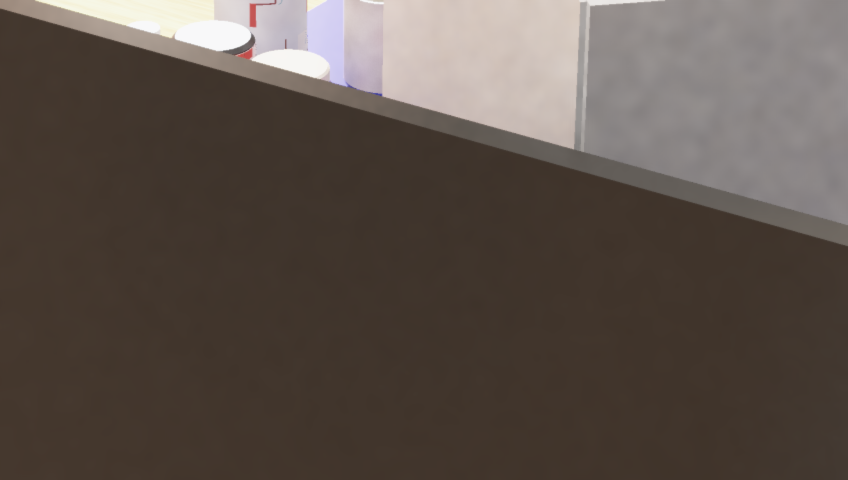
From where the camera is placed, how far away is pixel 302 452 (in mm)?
1664

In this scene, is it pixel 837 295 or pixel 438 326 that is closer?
pixel 837 295

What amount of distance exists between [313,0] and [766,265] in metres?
3.14

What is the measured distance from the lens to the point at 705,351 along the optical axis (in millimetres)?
1486

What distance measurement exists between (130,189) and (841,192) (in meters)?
0.39

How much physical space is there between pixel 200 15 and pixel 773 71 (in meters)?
3.00

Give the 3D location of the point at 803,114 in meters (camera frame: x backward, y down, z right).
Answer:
(-1.555, -0.066, 0.198)

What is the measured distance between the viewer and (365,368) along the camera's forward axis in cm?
161.4

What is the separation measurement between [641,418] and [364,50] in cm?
125.9

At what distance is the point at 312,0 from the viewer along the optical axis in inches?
178.94

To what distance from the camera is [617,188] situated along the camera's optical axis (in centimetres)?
147.6

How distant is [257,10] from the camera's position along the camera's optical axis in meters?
2.72

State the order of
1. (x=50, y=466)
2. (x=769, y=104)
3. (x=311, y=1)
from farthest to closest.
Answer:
1. (x=311, y=1)
2. (x=50, y=466)
3. (x=769, y=104)

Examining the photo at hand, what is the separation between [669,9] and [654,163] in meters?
0.09

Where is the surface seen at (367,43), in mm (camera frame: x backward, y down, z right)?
(-2739, -181, -52)

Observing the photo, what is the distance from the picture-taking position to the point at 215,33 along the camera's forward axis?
2.60 m

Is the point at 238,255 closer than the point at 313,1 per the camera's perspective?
Yes

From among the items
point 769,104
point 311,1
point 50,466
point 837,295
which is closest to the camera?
point 837,295

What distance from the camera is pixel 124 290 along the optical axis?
66.51 inches

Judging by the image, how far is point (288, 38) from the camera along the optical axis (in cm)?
274.4

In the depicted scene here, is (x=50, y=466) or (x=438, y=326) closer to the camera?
(x=438, y=326)

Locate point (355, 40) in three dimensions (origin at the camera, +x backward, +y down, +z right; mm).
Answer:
(-2746, -184, -63)

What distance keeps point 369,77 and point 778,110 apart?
1229 mm
